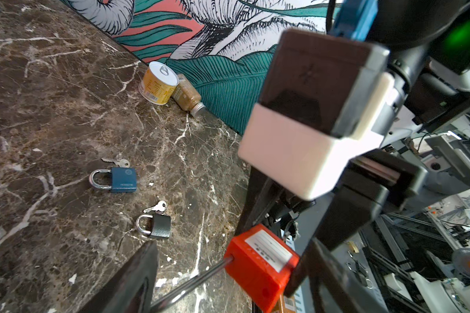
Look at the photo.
To stack the red padlock @ (265,261) on top of the dark grey padlock @ (159,232), which way across the picture must the red padlock @ (265,261) be moved, right or left? Return JSON. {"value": "left"}
If a finger tracing straight across the picture must touch the blue padlock @ (123,176) before the red padlock @ (265,261), does it start from the left or right? Return JSON. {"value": "left"}
Suppose you list the objects from nearest to farthest relative to the camera. Is the red padlock @ (265,261) listed later than the dark grey padlock @ (159,232)? Return JSON. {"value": "no"}
Suppose the planner flips the frame vertically. Which side, left or right, holds the blue padlock @ (123,176)? Return JSON. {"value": "left"}
A list sorted from nearest to farthest from the camera puts the blue padlock @ (123,176) before the red padlock @ (265,261). Is that order wrong or correct? Return JSON. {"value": "wrong"}
